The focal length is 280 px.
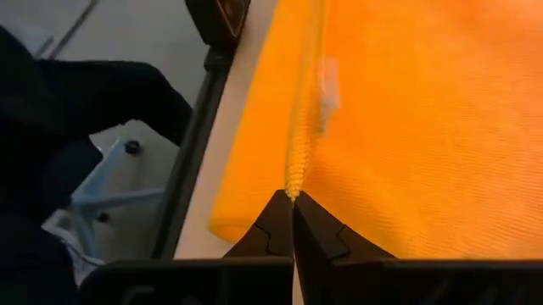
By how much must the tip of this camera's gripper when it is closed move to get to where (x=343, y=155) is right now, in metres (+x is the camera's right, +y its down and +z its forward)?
(0.031, -0.018, 0.051)

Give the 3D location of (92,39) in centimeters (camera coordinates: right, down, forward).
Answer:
(-107.7, -69.3, 164.4)

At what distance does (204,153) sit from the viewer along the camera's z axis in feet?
0.611

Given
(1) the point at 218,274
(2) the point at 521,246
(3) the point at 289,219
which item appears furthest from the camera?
(2) the point at 521,246

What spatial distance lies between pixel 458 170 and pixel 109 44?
6.176ft

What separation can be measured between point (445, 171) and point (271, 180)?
3.71 inches

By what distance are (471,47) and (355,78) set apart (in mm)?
80

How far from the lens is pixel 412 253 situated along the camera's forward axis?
0.421ft

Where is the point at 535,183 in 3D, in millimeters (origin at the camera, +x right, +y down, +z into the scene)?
(132, 15, 136)

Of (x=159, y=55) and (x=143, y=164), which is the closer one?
(x=143, y=164)

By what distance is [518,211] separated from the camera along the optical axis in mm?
132

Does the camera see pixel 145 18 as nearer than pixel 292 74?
No

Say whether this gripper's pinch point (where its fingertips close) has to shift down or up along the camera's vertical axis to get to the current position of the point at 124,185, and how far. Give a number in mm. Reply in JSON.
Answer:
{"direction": "down", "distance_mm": 108}

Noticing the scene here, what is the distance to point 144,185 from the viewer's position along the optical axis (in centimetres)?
107.3

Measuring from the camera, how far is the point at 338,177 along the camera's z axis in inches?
6.02

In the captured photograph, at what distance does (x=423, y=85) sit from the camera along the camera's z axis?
0.581 feet

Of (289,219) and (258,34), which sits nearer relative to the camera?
(289,219)

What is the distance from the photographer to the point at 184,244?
0.515 feet

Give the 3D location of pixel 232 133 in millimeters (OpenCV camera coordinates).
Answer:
(-27, -14, 190)

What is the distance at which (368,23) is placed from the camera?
0.210 meters

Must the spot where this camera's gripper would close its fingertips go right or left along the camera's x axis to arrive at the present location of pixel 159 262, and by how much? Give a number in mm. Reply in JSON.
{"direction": "left", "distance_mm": 25}

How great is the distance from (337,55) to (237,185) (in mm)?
119

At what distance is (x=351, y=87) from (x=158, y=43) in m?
1.561

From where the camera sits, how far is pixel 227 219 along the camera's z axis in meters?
0.151

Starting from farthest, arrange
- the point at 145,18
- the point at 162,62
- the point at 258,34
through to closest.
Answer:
the point at 145,18, the point at 162,62, the point at 258,34

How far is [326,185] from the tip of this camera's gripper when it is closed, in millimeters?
48

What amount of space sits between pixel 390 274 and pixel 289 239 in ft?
0.107
